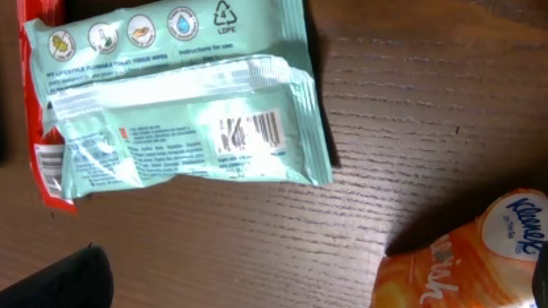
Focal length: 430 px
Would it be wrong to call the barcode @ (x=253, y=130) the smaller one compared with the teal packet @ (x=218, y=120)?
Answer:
no
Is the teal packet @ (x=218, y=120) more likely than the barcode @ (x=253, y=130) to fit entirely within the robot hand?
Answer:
no
